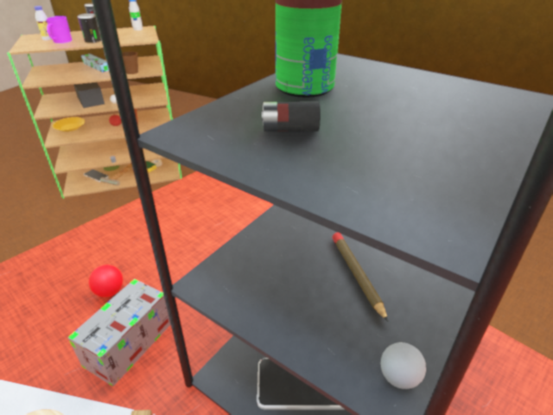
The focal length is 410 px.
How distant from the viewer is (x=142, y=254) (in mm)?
822

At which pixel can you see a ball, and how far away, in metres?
(403, 365), 0.359 metres

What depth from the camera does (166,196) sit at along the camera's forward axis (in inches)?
38.81

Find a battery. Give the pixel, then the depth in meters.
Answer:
(291, 116), 0.354 meters

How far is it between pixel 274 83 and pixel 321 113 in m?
0.10

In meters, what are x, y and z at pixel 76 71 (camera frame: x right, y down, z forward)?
(-0.961, -0.654, 1.959)

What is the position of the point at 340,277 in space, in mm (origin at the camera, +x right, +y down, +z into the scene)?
(77, 84, 494)

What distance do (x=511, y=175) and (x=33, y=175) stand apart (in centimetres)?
255.3

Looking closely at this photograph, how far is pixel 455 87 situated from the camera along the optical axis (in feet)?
1.52

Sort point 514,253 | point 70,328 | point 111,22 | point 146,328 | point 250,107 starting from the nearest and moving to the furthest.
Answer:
point 514,253 < point 111,22 < point 250,107 < point 146,328 < point 70,328

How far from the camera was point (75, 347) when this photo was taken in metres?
0.58

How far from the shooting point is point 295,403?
56.0 cm

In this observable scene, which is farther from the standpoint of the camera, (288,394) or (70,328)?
(70,328)

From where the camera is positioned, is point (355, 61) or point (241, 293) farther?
point (355, 61)

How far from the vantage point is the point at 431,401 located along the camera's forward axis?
0.29 meters

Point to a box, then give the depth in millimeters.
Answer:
[121,331], 585 millimeters

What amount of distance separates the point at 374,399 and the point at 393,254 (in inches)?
7.53

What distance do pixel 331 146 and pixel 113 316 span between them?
0.44m

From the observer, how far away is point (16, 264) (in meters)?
0.80

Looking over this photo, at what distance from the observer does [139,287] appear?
653 mm
